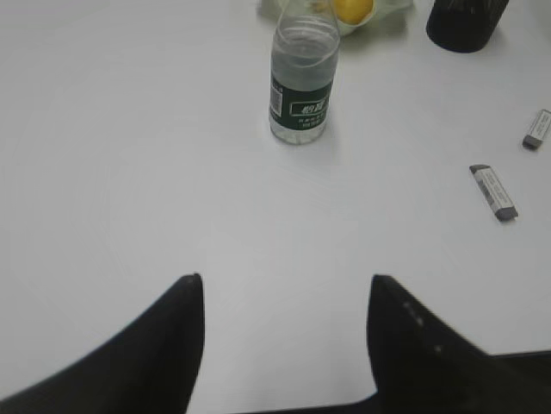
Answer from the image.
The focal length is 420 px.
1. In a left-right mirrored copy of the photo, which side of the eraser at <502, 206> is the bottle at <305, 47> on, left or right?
right
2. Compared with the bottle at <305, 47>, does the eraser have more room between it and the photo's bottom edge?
no
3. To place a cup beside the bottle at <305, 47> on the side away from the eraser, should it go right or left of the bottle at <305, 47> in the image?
left
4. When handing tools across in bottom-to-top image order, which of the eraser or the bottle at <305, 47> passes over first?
the eraser
